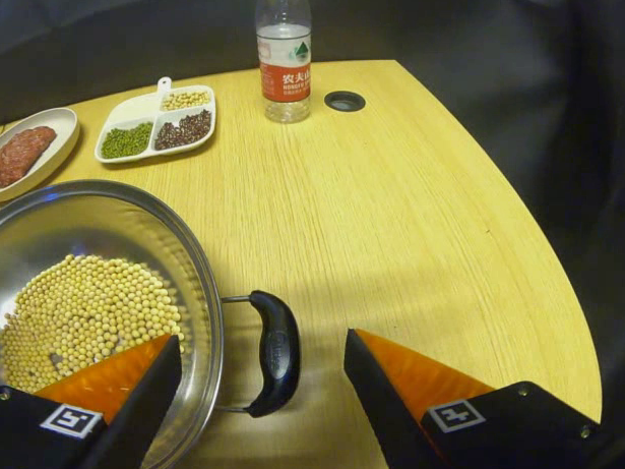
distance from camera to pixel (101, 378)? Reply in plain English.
Its depth is about 3.6 inches.
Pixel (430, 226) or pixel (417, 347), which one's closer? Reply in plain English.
The closer one is pixel (417, 347).
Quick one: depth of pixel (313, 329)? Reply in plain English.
Approximately 9.0 inches.
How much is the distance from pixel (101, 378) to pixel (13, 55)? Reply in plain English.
The distance is about 24.0 inches.
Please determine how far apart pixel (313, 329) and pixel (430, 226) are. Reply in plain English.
I'd say 5.8 inches.
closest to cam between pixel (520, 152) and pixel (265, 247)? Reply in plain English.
Pixel (265, 247) is closest.
